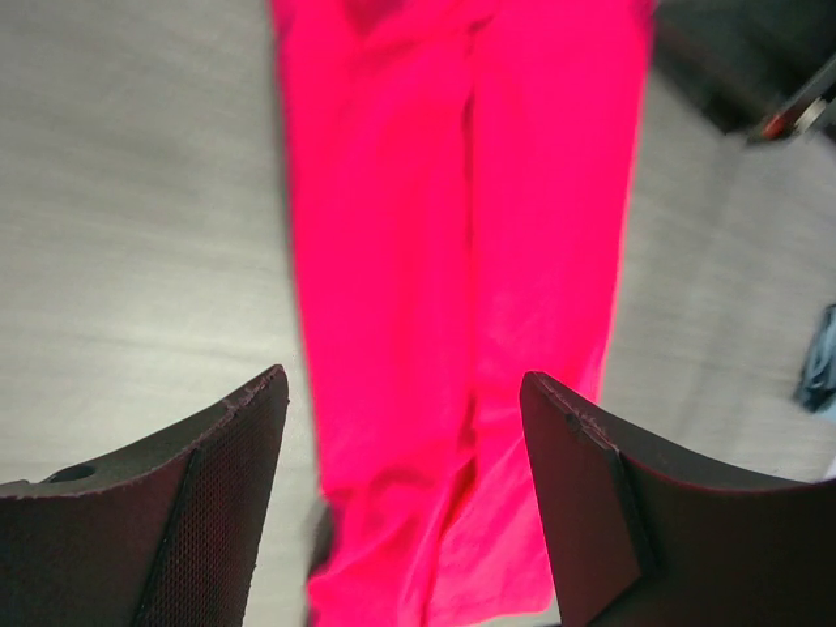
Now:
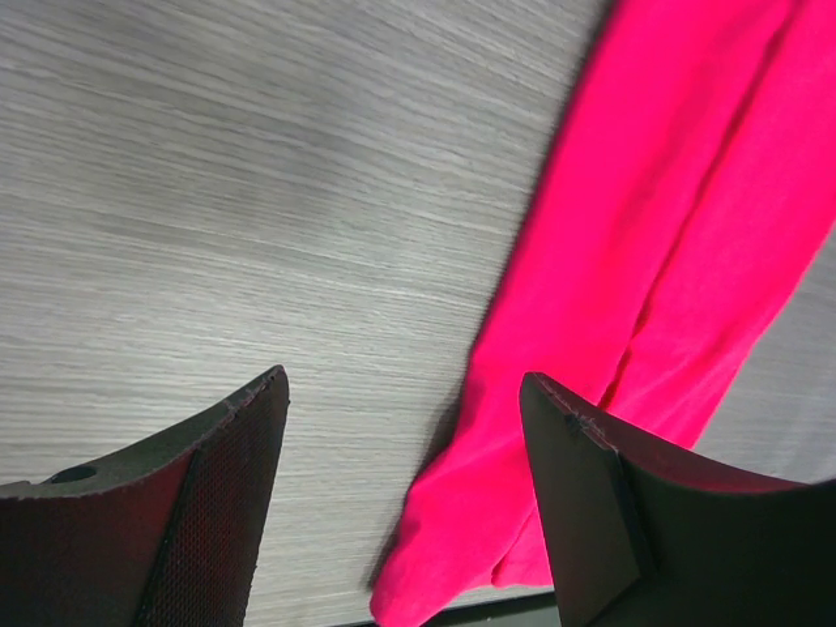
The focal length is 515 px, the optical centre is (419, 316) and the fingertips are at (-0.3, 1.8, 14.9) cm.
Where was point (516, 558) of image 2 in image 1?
[440, 608]
